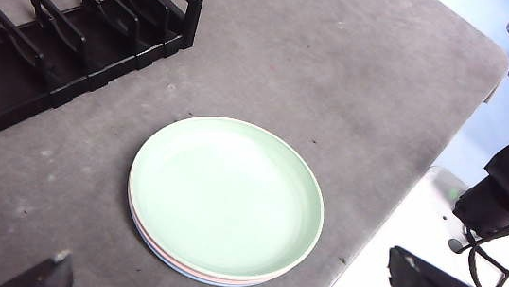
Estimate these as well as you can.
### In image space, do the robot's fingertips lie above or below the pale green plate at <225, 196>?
Below

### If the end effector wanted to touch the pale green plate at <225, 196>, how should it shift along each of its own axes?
Left 0.3 inches, down 5.3 inches and forward 12.8 inches

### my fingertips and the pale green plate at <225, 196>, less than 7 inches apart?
Nope

